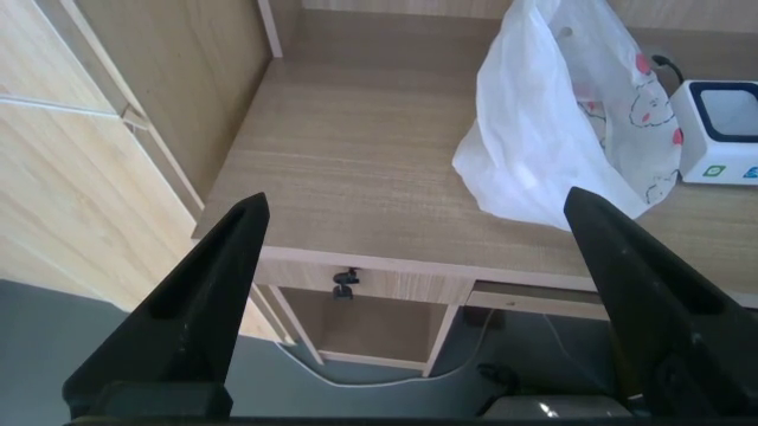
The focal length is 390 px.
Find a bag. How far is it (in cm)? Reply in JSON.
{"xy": [575, 128], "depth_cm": 35.8}
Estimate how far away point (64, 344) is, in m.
1.075
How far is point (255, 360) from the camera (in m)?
1.034
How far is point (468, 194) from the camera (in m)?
0.445
